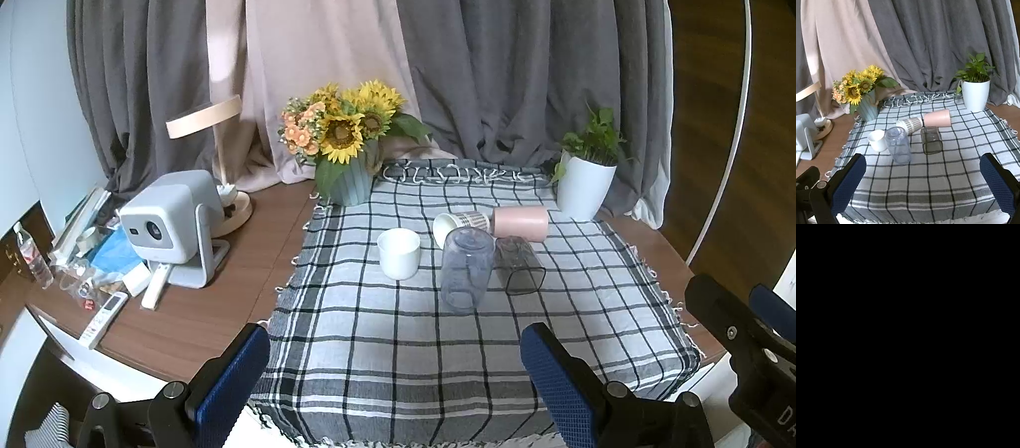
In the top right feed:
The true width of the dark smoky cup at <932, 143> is 7.1 centimetres.
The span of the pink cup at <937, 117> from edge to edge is 6.5 centimetres.
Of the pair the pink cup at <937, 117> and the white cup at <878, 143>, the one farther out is the pink cup.
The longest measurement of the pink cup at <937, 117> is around 10.8 centimetres.
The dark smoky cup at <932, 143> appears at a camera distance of 52.0 centimetres.
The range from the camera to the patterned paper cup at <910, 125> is 56.4 centimetres.
